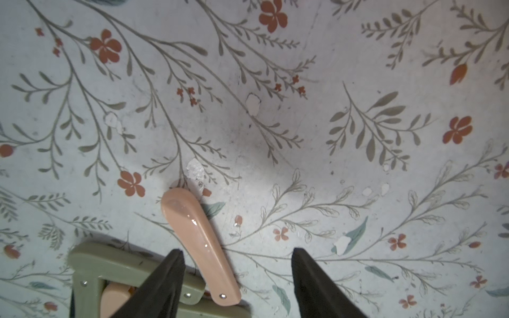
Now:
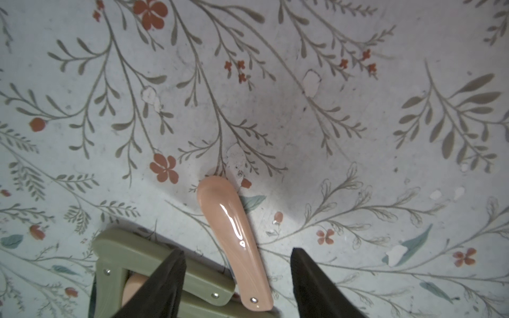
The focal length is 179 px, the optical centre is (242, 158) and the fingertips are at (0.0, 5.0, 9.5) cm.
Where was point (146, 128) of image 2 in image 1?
[111, 149]
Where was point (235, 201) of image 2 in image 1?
[197, 208]
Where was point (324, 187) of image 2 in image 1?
[274, 191]
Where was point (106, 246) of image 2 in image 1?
[81, 259]
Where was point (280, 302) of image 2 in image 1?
[248, 295]
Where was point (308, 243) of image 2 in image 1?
[267, 240]
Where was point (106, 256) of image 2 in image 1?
[82, 269]
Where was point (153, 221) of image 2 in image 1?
[125, 232]
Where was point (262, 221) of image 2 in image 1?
[225, 224]
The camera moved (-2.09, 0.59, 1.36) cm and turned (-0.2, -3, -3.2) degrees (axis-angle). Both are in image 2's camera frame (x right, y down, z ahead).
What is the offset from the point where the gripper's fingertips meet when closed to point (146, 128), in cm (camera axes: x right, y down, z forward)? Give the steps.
Match in image 1: (111, 149)
Lens distortion: small
With the camera's turn undone = (111, 149) rotated by (0.2, 3, 3.2) degrees = (126, 142)
Disparity in x = 126 − 146 = -20 px
Pixels from centre = 126 − 242 = -116 px
Depth = (focal length × move right − pixels from centre × move ahead) ÷ disparity = (179 × (-2.09) − (-116) × 1.36) ÷ (-20) = (-374.11 − (-157.76)) ÷ (-20) = -216.35 ÷ (-20) = 10.8 cm
Right of the camera ≈ -5.8 cm
Down from the camera ≈ -1.6 cm
From the fingertips = (right, down, depth) − fingertips = (-5.8, -1.6, 10.8) − (0.0, 5.0, 9.5) = (-5.8, -6.6, 1.3) cm
Is that point where the fingertips would close? no
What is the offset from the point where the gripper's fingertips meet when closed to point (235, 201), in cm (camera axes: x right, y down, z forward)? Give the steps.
Match in image 1: (197, 208)
Lens distortion: small
With the camera's turn undone = (197, 208) rotated by (0.2, 3, 3.2) degrees = (204, 204)
Disparity in x = 204 − 235 = -31 px
Pixels from centre = 204 − 242 = -38 px
Depth = (focal length × move right − pixels from centre × move ahead) ÷ disparity = (179 × (-2.09) − (-38) × 1.36) ÷ (-31) = (-374.11 − (-51.68)) ÷ (-31) = -322.43 ÷ (-31) = 10.4 cm
Right of the camera ≈ -0.4 cm
Down from the camera ≈ 2.3 cm
From the fingertips = (right, down, depth) − fingertips = (-0.4, 2.3, 10.4) − (0.0, 5.0, 9.5) = (-0.4, -2.7, 0.9) cm
Is that point where the fingertips would close? no
